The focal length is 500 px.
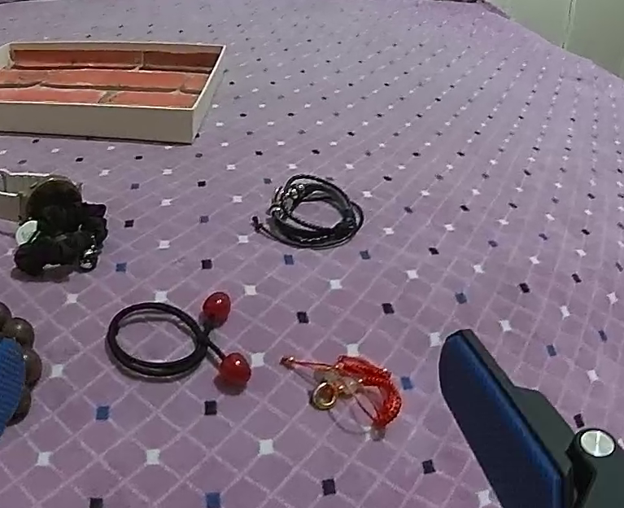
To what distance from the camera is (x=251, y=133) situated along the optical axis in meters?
0.48

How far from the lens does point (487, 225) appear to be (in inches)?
15.35

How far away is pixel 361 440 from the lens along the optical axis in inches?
9.54

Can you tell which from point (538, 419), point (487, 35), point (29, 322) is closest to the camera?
point (538, 419)

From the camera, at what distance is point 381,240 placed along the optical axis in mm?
358

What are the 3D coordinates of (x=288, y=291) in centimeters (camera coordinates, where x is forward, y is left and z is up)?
(30.6, 1.4, -2.2)

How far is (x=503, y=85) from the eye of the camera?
722mm

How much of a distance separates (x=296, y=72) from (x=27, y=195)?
1.497 feet

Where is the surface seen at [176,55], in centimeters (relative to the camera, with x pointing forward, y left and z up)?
(61.9, 17.7, 26.5)

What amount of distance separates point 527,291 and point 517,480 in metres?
0.28

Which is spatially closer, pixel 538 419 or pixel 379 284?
pixel 538 419

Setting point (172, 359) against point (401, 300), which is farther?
point (401, 300)

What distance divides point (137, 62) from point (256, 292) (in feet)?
1.55

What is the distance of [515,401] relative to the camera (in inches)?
3.43

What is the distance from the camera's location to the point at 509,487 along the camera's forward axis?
0.268 ft

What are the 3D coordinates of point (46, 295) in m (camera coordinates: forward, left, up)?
(0.270, 0.156, -0.028)

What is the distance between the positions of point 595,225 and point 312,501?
1.132 ft

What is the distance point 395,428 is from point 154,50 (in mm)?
574

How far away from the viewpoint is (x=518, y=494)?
0.256 ft

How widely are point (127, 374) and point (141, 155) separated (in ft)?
0.78

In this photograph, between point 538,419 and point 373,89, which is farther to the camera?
point 373,89

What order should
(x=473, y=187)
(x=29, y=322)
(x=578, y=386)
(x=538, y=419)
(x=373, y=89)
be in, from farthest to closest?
(x=373, y=89), (x=473, y=187), (x=578, y=386), (x=29, y=322), (x=538, y=419)

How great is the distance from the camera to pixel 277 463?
0.741 feet
